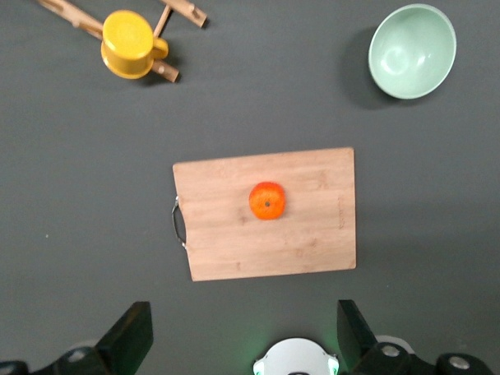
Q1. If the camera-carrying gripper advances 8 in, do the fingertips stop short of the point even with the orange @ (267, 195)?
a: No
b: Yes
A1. b

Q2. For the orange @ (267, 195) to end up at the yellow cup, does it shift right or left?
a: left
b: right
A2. a

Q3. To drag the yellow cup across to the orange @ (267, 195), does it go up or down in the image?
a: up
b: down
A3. b

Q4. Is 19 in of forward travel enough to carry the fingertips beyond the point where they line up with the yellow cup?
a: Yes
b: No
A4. a

